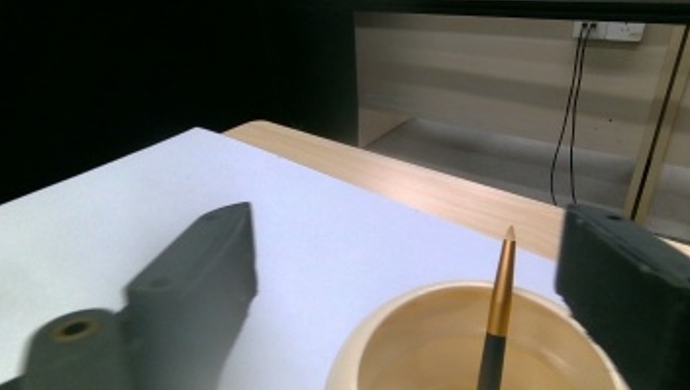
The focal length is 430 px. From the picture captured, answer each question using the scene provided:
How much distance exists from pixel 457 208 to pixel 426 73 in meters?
1.26

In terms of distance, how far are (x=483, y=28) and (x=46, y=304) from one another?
4.484ft

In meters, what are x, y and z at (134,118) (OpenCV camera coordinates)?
(-0.616, -0.224, 1.287)

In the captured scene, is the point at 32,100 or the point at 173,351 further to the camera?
the point at 32,100

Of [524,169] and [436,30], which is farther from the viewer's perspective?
[524,169]

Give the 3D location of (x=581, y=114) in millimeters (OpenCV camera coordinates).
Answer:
(723, -246, 1260)

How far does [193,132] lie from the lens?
0.62m

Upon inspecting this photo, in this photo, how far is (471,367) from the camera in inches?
7.20

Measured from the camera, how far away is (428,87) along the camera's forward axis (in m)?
1.58

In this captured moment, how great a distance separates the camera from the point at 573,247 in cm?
9.0

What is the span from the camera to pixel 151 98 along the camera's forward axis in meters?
1.31

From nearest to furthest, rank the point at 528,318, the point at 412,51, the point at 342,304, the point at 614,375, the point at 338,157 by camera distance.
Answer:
the point at 614,375
the point at 528,318
the point at 342,304
the point at 338,157
the point at 412,51

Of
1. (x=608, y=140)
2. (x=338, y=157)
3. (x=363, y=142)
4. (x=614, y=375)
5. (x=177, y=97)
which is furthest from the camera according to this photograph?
(x=363, y=142)

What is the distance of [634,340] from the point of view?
72 millimetres

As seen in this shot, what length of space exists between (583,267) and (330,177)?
377 mm

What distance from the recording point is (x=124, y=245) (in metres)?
0.39

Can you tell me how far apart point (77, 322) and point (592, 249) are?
0.300ft

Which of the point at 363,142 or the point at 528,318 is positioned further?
the point at 363,142

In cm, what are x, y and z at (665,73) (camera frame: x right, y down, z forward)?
(85.8, -32.6, 108.7)

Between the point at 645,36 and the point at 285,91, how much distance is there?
3.711ft

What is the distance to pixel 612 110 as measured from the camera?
3.954 feet

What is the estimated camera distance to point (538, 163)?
5.108 ft
